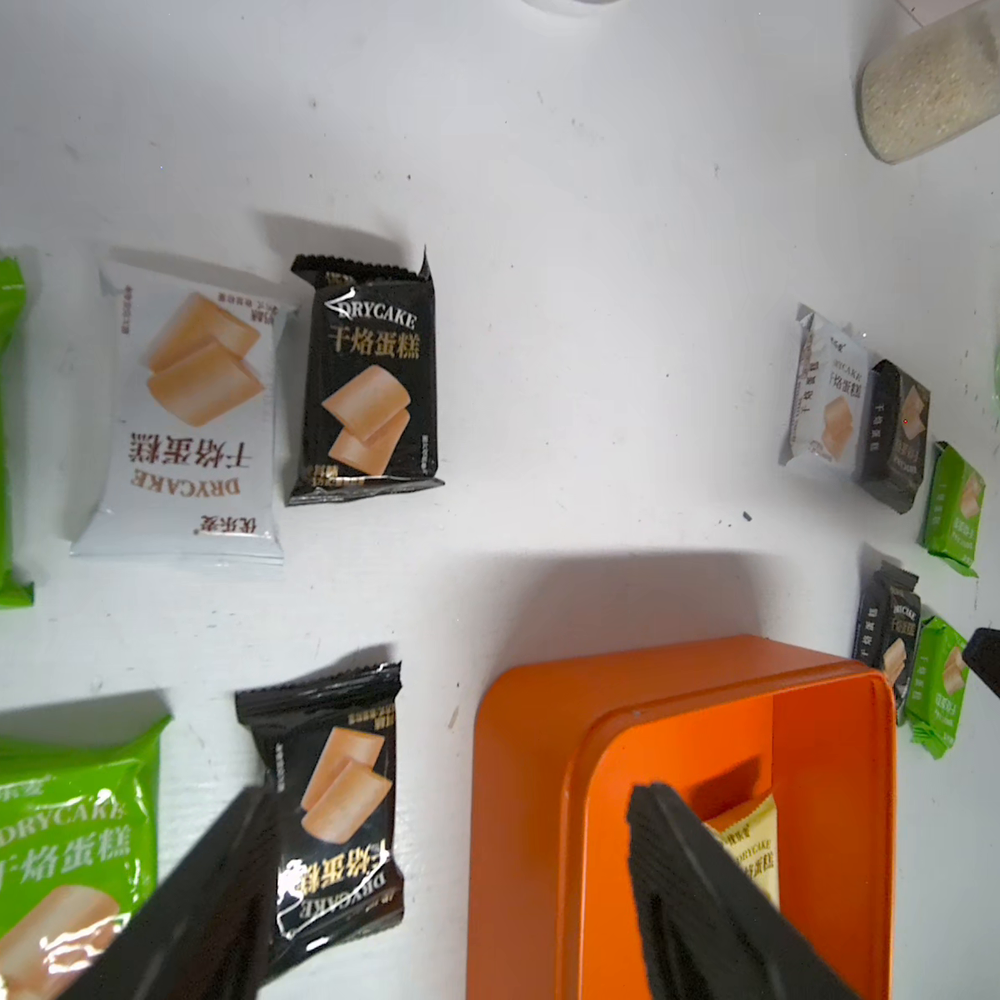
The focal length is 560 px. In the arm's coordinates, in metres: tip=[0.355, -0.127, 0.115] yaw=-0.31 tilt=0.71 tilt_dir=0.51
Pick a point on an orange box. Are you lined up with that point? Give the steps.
Orange box: at (534, 737)
Going straight down, the gripper lands at: (302, 662)
Gap right in the picture: about 0.066 m
Gap up in the picture: about -0.023 m
Picture right, in the arm's axes = (cos(yaw), sin(yaw)) = (cos(-0.31), sin(-0.31)) = (0.952, -0.305)
Picture up, in the arm's axes = (-sin(yaw), cos(yaw)) = (0.305, 0.952)
Move = gap right * picture right + gap up * picture up = 0.066 * (0.952, -0.305) + (-0.023) * (0.305, 0.952) = (0.056, -0.042) m
Target = tip + move = (0.355, -0.127) + (0.056, -0.042) = (0.411, -0.169) m
Length of the move = sqrt(0.056^2 + (-0.042)^2) = 0.070 m
Lined up (within 0.02 m)? 0.070 >= 0.02, so no
